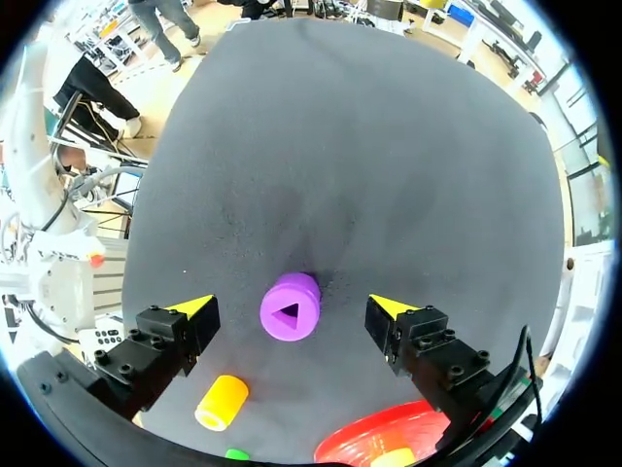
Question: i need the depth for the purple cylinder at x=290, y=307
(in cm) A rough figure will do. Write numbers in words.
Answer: Ten centimetres.

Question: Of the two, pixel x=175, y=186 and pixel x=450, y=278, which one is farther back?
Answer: Pixel x=175, y=186.

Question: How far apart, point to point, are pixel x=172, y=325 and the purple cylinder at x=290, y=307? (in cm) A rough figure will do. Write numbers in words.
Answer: Six centimetres.

